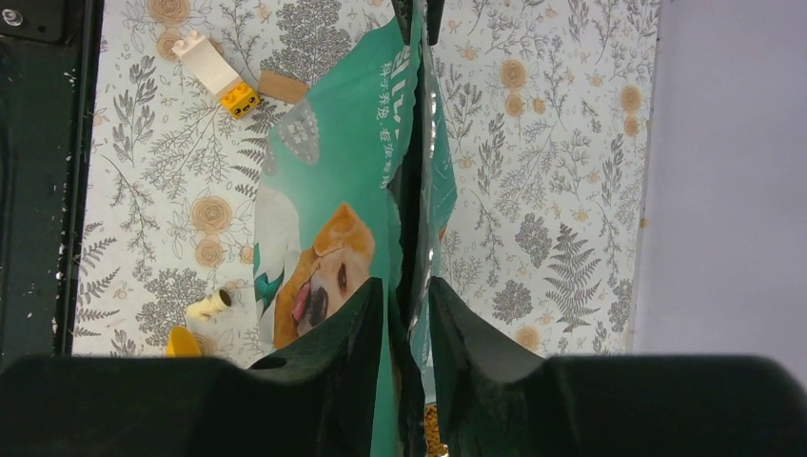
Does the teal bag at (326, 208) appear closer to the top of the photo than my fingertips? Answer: yes
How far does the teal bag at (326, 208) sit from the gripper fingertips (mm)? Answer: 103 mm
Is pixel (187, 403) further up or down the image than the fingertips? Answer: down
